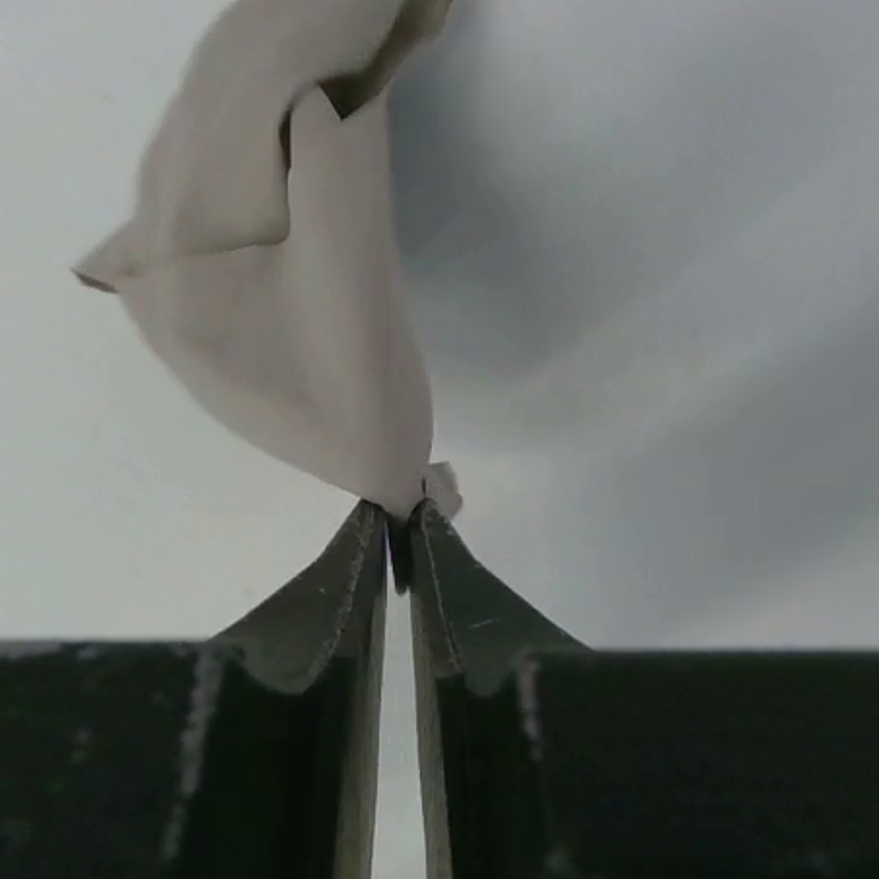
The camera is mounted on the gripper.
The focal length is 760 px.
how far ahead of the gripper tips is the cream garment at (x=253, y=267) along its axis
Something like 2.8 in.
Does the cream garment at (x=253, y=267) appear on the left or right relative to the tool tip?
My answer: left.
